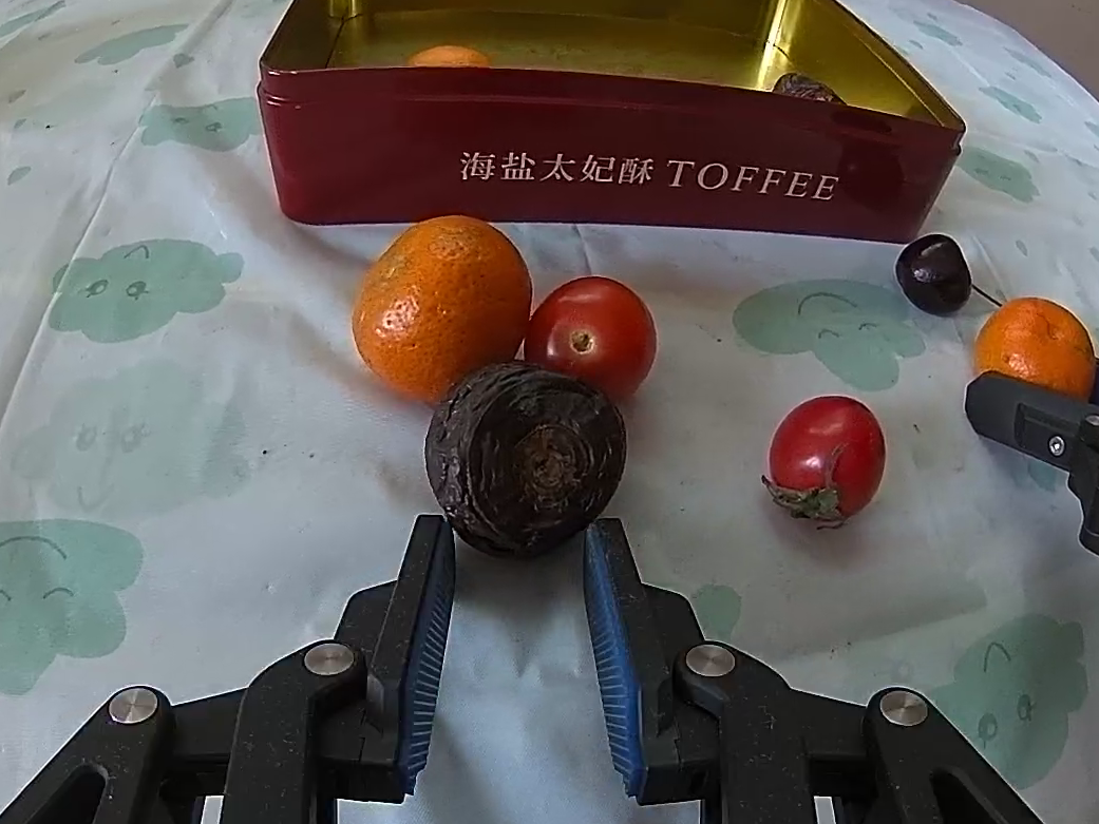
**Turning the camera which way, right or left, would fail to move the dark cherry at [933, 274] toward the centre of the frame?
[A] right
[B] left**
B

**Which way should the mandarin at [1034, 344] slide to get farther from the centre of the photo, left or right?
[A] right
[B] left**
A

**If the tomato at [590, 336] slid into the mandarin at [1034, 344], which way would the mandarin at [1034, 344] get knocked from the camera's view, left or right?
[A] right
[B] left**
A

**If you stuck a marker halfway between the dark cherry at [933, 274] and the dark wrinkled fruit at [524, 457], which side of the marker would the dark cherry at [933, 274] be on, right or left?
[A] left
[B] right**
B

